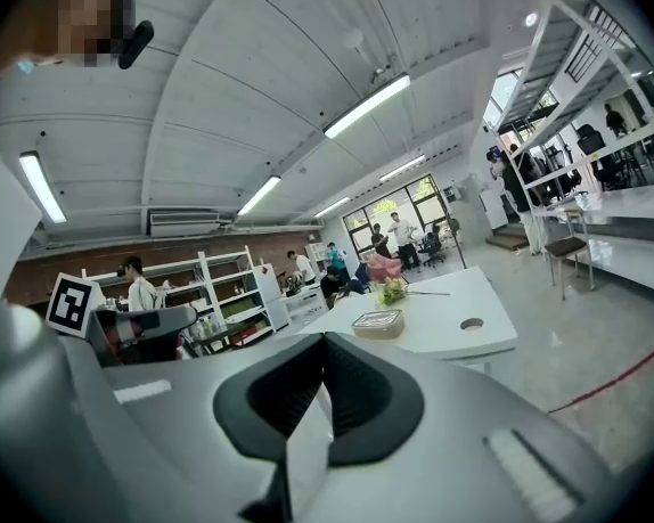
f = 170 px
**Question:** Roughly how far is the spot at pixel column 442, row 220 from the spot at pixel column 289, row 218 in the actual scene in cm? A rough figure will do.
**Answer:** approx. 444 cm

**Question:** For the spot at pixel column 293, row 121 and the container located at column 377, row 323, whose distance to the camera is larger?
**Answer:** the spot at pixel column 293, row 121

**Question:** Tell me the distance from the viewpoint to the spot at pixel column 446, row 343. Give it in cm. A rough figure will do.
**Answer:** approx. 34 cm

